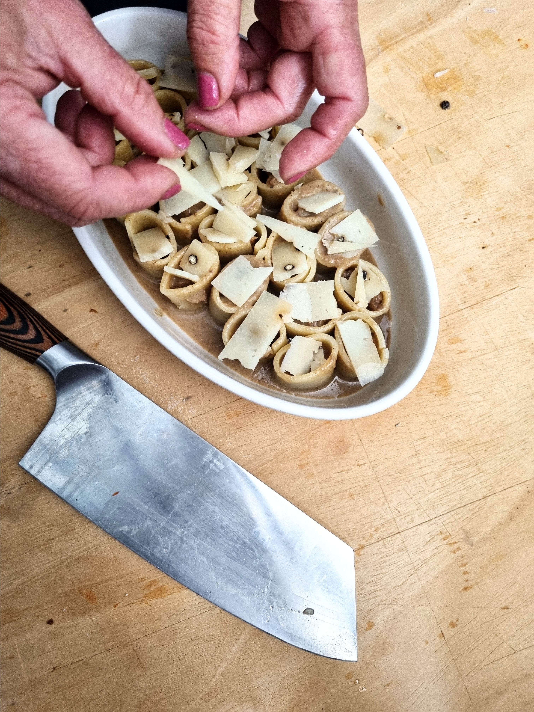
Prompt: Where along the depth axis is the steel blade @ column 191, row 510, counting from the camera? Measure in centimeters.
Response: 31.1 cm.

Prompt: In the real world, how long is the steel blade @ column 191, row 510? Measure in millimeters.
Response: 200 mm.

